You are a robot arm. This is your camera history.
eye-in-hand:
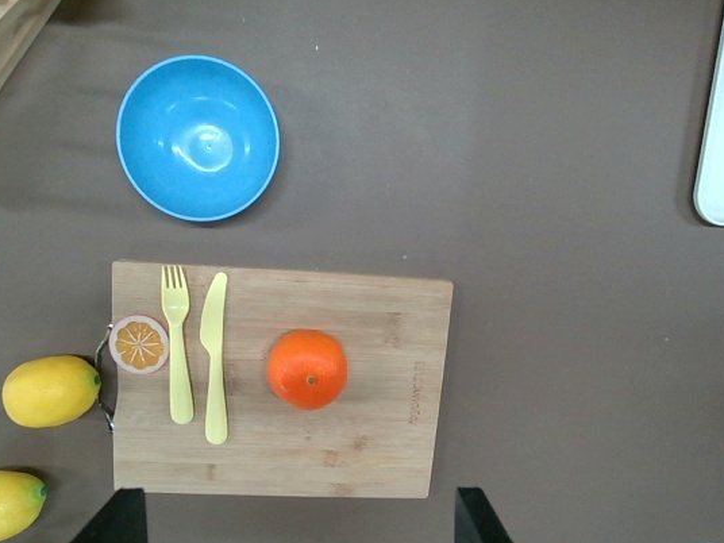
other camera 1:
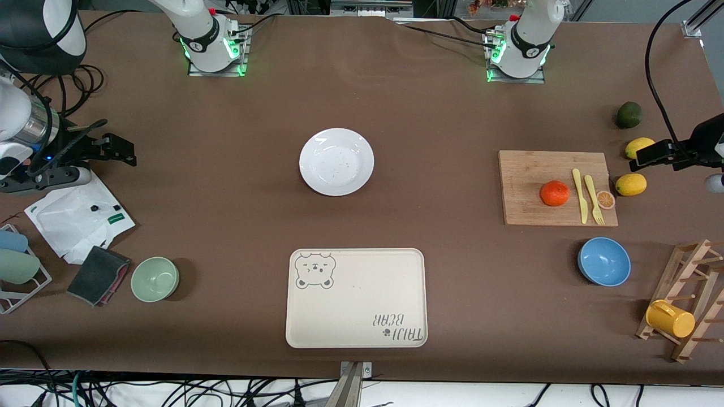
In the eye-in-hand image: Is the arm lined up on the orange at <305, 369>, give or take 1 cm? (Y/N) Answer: N
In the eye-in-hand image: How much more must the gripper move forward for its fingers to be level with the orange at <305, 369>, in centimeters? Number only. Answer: 30.5
